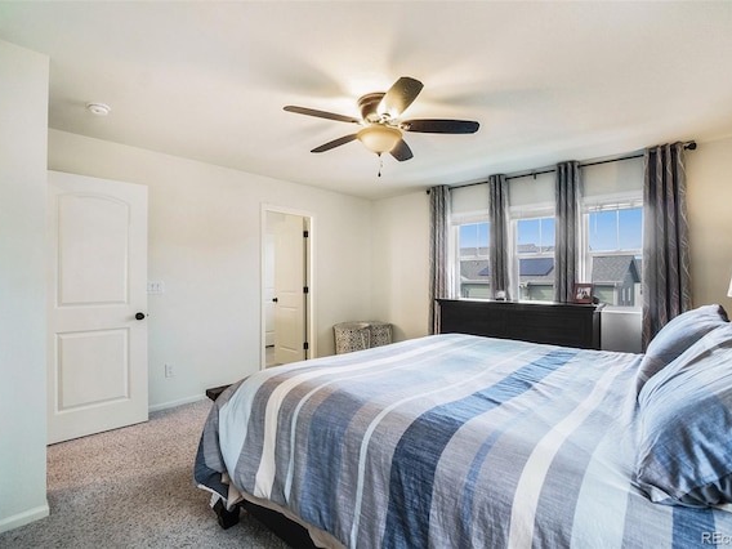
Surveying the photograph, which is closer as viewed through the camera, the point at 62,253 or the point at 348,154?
the point at 62,253

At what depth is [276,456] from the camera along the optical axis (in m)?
1.50

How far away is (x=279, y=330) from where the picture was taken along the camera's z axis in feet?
17.8

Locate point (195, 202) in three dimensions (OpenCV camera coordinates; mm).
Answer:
(-1776, -743, 3809)

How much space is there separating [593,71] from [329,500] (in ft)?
8.65

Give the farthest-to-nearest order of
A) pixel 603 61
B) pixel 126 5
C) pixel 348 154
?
pixel 348 154 > pixel 603 61 > pixel 126 5

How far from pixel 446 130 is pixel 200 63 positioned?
1501 mm

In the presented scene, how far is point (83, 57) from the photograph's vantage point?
205 centimetres

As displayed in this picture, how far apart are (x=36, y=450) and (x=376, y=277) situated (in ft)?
14.1

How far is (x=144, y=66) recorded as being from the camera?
2.12 metres

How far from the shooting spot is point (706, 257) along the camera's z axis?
3.19 m

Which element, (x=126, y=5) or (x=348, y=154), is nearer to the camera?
(x=126, y=5)

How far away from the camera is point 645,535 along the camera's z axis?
0.78m

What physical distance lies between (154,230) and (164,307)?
752 millimetres

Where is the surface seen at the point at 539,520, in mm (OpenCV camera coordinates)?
(421, 596, 871)

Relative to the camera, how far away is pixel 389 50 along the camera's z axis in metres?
1.95

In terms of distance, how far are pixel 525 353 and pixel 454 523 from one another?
1.54 meters

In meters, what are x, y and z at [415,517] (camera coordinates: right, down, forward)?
(0.15, 0.71, 1.06)

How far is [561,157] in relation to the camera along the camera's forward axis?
3.71 metres

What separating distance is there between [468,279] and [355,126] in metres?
2.74

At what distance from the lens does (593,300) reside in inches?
141

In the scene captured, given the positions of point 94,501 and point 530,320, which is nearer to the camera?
point 94,501

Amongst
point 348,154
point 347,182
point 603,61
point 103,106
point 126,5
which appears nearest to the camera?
point 126,5
